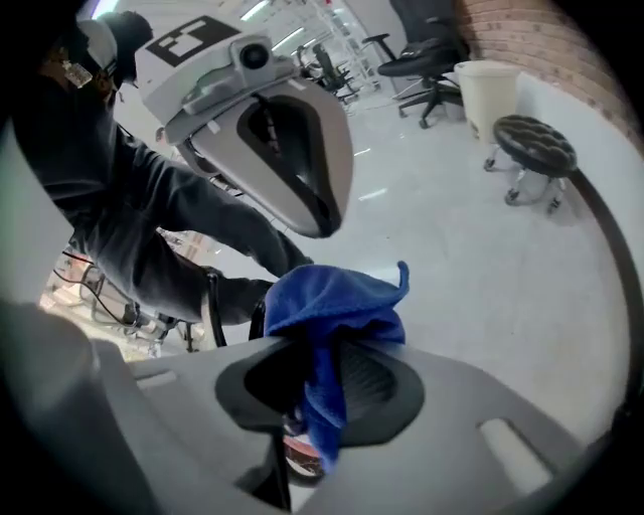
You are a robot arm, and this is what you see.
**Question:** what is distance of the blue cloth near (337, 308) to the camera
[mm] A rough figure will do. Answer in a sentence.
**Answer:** It's 92 millimetres away.

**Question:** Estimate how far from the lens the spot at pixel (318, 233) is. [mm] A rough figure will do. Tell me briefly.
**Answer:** 78 millimetres from the camera.

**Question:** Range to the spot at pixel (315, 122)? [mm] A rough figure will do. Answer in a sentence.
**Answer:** The spot at pixel (315, 122) sits about 73 millimetres away.

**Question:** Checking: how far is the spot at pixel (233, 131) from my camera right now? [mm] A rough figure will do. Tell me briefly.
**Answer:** 67 millimetres.

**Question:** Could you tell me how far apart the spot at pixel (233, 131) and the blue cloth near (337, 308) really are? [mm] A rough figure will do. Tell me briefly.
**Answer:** Just about 126 millimetres.

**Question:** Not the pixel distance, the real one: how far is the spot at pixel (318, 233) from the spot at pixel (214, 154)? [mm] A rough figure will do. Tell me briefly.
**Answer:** Roughly 77 millimetres.

